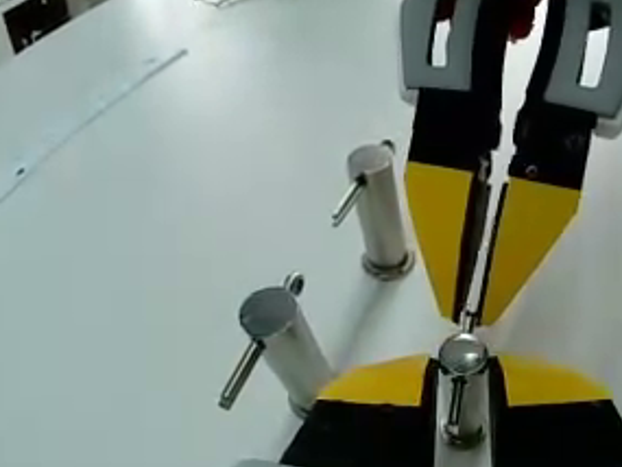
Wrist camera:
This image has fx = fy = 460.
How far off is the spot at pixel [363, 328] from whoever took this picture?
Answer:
20.8cm.
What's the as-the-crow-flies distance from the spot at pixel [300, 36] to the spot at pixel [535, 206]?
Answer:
43.6cm.
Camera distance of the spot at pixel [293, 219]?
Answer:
27.1cm.
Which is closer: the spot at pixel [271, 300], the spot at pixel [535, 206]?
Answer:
The spot at pixel [535, 206].
